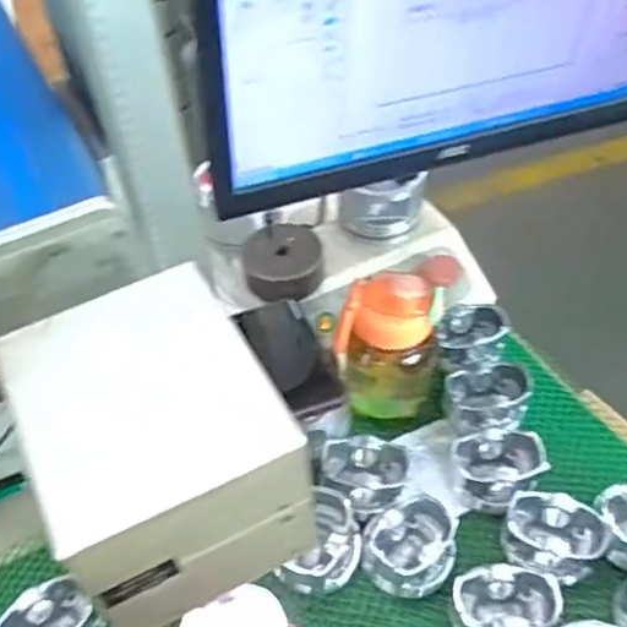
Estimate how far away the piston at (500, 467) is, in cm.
68.8
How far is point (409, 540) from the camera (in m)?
0.607
